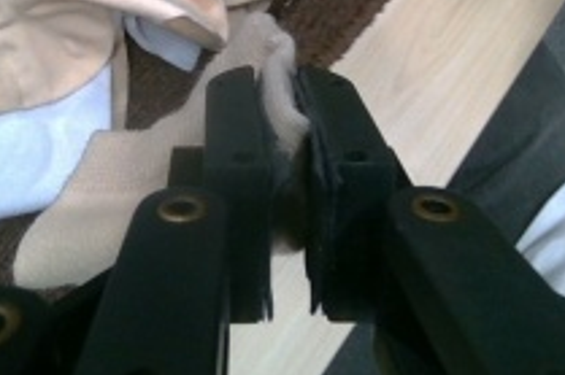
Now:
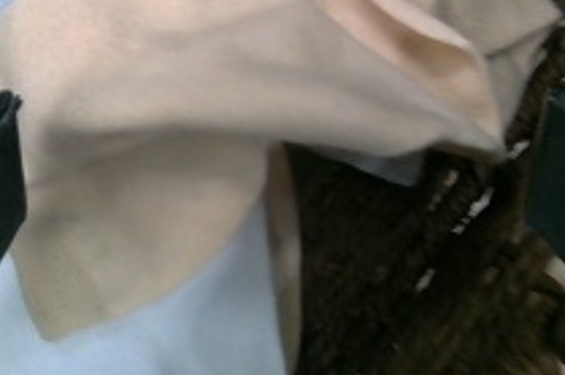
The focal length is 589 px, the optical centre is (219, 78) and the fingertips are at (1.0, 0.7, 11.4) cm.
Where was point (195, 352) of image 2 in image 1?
[66, 133]
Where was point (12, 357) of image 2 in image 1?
out of view
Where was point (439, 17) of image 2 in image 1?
out of view
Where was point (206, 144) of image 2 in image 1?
[87, 18]
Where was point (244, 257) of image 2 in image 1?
[97, 91]
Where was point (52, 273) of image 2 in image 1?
out of view
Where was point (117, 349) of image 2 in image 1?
[25, 126]
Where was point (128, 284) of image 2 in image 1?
[36, 89]
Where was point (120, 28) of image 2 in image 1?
out of view
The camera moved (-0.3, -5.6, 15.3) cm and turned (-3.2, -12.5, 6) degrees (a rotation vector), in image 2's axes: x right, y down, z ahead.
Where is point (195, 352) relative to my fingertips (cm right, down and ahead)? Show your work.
Same point in image 1: (66, 133)
Lens distortion: small
With the camera's turn undone = (66, 133) rotated by (3.2, 12.5, -6) degrees = (203, 107)
Disparity in y = 107 - 352 = -245 px
Pixels from centre = 107 - 78 = 29 px
Depth = (focal length × move down - pixels from centre × move ahead) / disparity = (589 × (-5.6) - 29 × 15.3) / (-245) = (-3298.4 - 443.7) / (-245) = -3742.1 / (-245) = 15.3 cm
Right of the camera = (x - centre x) × depth / focal length = (195 - 219) × 15.3 / 589 = -0.6 cm
Down from the camera = (y - centre y) × depth / focal length = (352 - 78) × 15.3 / 589 = 7.1 cm
Offset = (right, down, depth) - fingertips = (-0.6, 7.1, 15.3) - (1.0, 0.7, 11.4) = (-1.6, 6.4, 3.9) cm
Between the fingers? no
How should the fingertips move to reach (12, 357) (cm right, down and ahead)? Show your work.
Same point in image 1: out of view, so can't triangulate
Depth by eye ≈ 14.9 cm
Right of the camera = (x - centre x) × depth / focal length = (12 - 219) × 14.9 / 589 = -5.2 cm
Down from the camera = (y - centre y) × depth / focal length = (357 - 78) × 14.9 / 589 = 7.1 cm
Offset = (right, down, depth) - fingertips = (-5.2, 7.1, 14.9) - (1.0, 0.7, 11.4) = (-6.2, 6.4, 3.5) cm
Between the fingers? no
